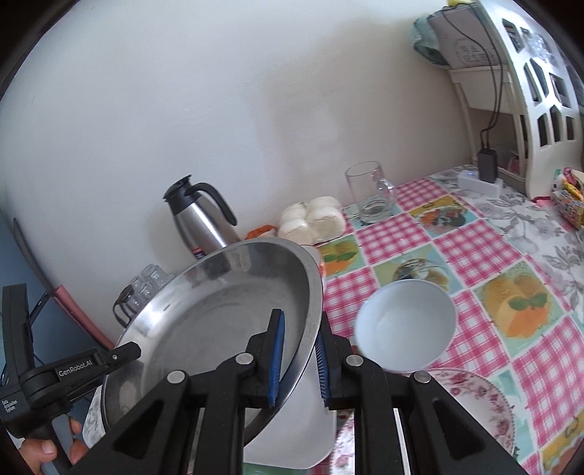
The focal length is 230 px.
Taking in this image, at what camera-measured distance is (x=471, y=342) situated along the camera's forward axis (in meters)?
0.19

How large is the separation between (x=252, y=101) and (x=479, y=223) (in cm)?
57.5

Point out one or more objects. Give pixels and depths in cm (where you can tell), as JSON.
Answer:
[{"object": "floral-rimmed plate", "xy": [475, 402]}, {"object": "clear mug", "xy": [369, 197]}, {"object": "white square plate", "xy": [292, 431]}, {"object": "round white bowl", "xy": [405, 325], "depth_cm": 23.2}]

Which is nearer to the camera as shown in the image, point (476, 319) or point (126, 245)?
point (476, 319)

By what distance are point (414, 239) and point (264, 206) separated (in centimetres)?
41.0

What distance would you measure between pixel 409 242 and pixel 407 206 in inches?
5.25

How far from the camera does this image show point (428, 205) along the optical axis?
16.30 inches

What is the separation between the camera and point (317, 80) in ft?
1.40

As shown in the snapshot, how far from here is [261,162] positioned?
54.9 cm

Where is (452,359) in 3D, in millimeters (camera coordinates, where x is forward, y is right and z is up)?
(189, 176, -115)

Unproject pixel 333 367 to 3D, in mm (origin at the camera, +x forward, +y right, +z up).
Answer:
(75, 14, -41)

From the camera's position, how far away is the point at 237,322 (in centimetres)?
18.6

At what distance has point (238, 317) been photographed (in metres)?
0.19

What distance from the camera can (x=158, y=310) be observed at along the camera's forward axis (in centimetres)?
21.3

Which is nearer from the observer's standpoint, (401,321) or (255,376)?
(255,376)

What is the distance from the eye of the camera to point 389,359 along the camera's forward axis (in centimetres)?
20.8

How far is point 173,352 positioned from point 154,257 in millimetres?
694

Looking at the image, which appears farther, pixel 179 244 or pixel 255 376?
pixel 179 244
